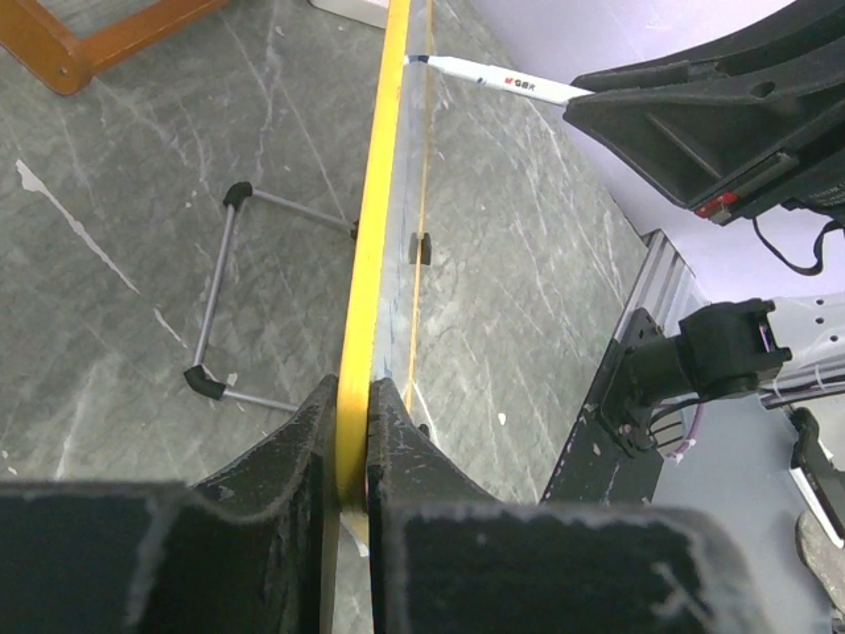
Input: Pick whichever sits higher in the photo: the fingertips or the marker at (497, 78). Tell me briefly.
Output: In the photo, the marker at (497, 78) appears higher than the fingertips.
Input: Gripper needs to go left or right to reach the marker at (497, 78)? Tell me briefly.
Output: Right!
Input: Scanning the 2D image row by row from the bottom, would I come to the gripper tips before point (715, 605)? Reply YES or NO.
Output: NO
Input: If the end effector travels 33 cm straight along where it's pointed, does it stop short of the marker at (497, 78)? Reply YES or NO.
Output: NO
